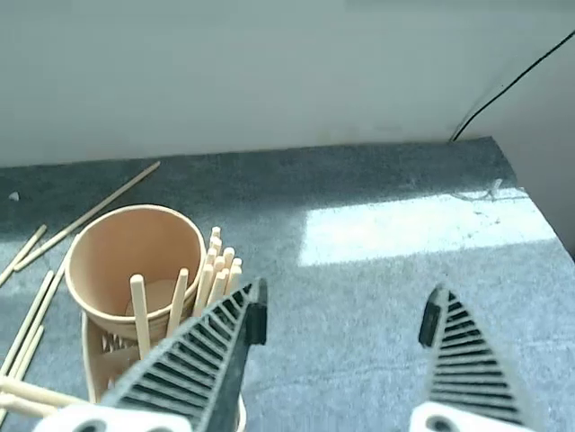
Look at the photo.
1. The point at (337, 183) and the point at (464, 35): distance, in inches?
Close to 8.7 inches.
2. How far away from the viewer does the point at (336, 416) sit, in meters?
It's roughly 0.362 meters from the lens.
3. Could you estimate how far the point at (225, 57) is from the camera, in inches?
The depth is 16.5 inches.
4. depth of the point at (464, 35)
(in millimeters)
It's about 461 millimeters away.
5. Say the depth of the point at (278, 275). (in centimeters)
43.6 centimeters from the camera.
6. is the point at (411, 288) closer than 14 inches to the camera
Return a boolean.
False
